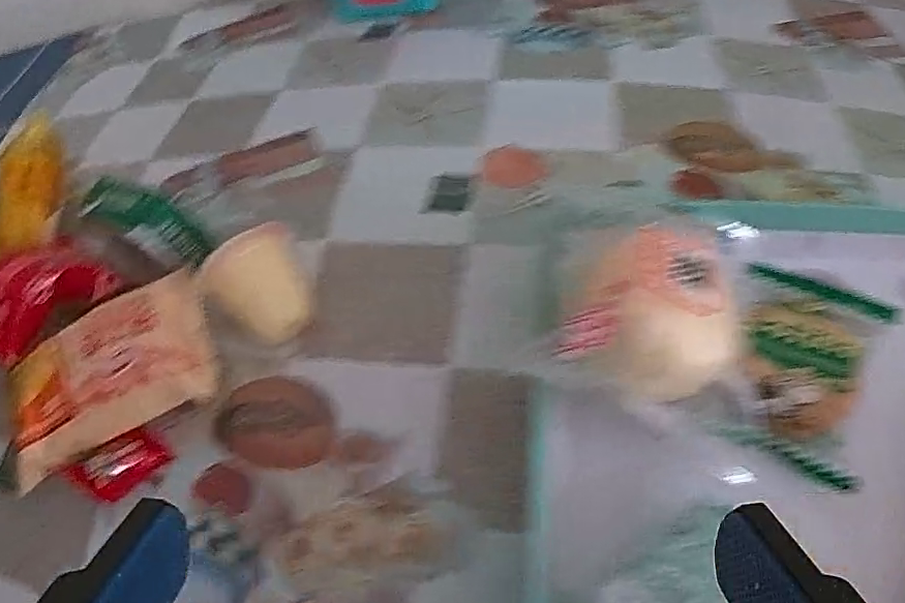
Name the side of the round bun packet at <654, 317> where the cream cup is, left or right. left
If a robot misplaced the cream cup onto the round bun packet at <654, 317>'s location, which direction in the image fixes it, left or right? left
